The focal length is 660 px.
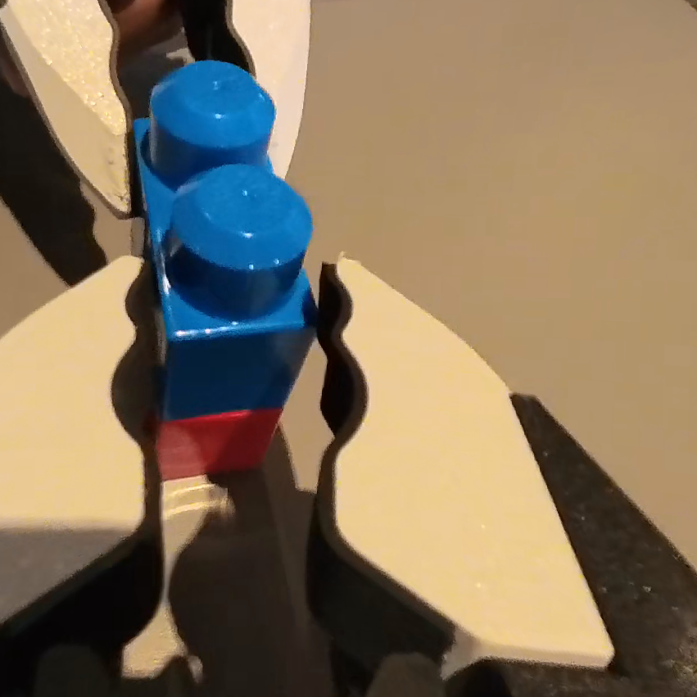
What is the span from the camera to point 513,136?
1.013 feet

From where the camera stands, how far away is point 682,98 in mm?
360

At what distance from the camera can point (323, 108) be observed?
0.287 metres

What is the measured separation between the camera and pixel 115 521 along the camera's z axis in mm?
69

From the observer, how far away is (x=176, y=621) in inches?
6.54

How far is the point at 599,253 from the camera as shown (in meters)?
0.282

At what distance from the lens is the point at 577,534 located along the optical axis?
78mm

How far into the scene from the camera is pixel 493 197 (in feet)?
0.932
